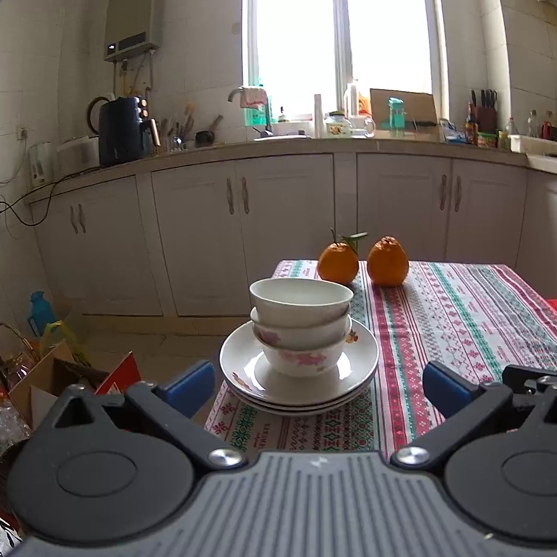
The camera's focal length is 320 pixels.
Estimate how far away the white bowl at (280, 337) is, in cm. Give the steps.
Actual span: about 9.7 cm
Opposite edges: (253, 327), (347, 333)
Apparent span = sqrt((347 - 253)^2 + (333 - 327)^2) = 94 px
Depth = focal length * actual span / apparent span = 320 * 9.7 / 94 = 33.0 cm
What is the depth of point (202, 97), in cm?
140.6
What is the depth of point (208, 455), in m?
0.06
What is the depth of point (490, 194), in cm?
115.0
